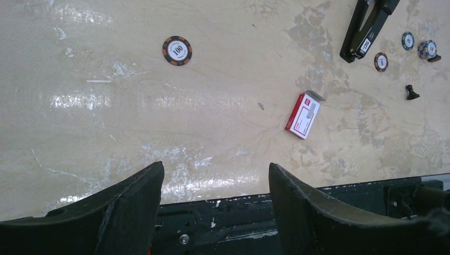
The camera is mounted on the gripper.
With a tolerance of 0.031 meters, is the gripper pointed at the round brown-and-black poker chip at (177, 48)?
Nope
If the end effector travels 0.2 meters straight along where it's pointed, does it stop short of the stapler?
Yep
What direction, left or right, puts the gripper in line with the stapler? Tell me briefly.
Right, that's it.
How far does the hand have to reach forward to get level with the round brown-and-black poker chip at (177, 48)? Tell me briefly.
That'd be 0.207 meters.
Where is the small red-and-white rectangular cardboard box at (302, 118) left-right relative to the gripper fingers, and how far? Reply in plain English.
Roughly 0.130 meters right for the small red-and-white rectangular cardboard box.
